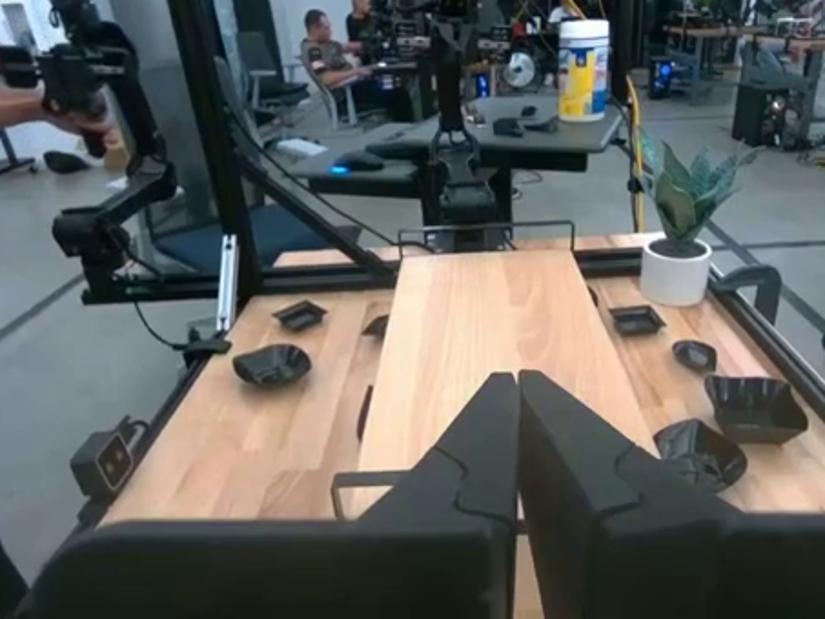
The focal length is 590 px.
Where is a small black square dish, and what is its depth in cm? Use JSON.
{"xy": [762, 417], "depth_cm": 58.4}
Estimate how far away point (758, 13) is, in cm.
503.7
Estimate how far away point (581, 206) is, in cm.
345.9
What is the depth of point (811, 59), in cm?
458.7
